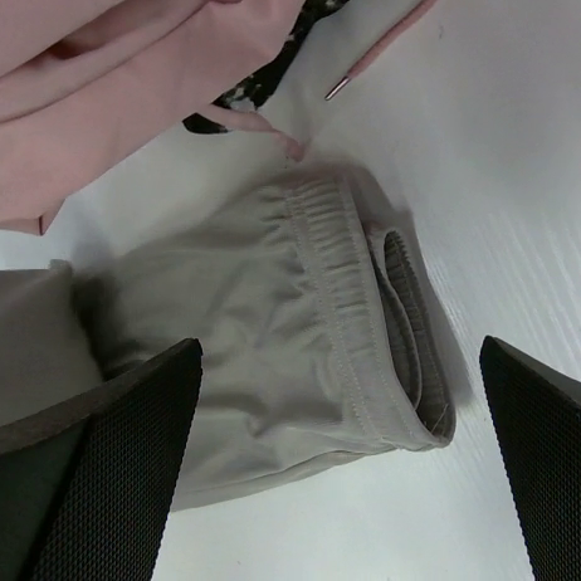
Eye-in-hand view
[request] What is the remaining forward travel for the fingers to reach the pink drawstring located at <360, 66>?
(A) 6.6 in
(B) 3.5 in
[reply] (A) 6.6 in
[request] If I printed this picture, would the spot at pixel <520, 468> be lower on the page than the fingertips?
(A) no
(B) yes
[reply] (B) yes
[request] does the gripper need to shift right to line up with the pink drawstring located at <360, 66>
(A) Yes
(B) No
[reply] (A) Yes
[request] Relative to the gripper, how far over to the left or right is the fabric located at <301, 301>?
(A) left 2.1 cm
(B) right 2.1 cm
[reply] (A) left 2.1 cm
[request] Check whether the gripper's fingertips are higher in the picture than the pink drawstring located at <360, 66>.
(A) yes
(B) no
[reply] (B) no
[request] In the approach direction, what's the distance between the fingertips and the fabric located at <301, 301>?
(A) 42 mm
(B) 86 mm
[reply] (B) 86 mm
